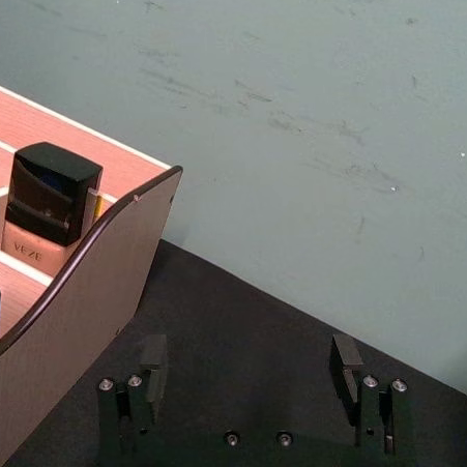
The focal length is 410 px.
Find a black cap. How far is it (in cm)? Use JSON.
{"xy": [52, 179], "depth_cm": 19.8}
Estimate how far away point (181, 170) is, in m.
0.276
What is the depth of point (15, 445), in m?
0.213
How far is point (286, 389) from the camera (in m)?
0.320
